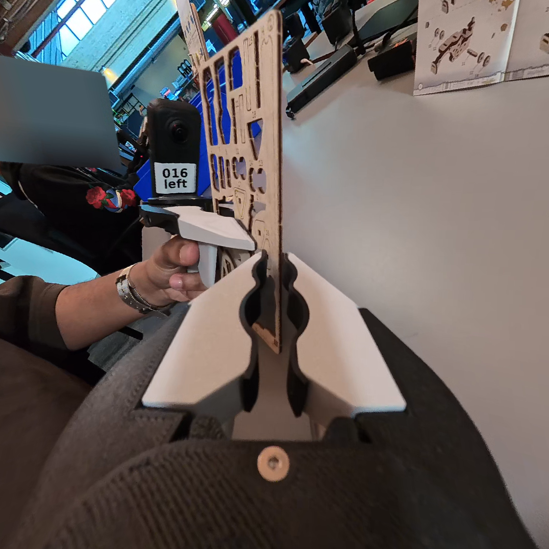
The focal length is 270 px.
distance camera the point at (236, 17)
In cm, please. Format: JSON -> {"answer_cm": 474.7}
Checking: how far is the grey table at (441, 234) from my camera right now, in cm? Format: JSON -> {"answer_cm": 17.3}
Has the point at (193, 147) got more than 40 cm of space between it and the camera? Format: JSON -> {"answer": false}
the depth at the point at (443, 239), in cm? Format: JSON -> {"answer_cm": 17.0}
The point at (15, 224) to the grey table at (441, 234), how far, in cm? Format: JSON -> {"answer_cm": 137.4}
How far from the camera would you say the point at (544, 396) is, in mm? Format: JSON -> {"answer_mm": 104}
